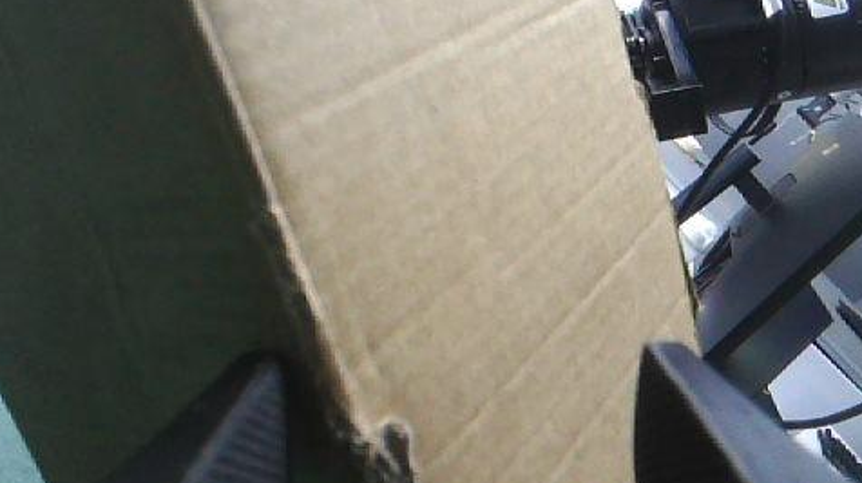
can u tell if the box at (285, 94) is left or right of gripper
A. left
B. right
A. left
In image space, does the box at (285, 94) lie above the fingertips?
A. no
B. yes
B. yes
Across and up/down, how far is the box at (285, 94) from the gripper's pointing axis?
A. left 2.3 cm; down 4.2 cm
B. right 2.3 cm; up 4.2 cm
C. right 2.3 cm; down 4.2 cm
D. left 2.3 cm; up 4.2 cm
D. left 2.3 cm; up 4.2 cm
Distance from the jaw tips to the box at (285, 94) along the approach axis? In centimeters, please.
0.7 cm
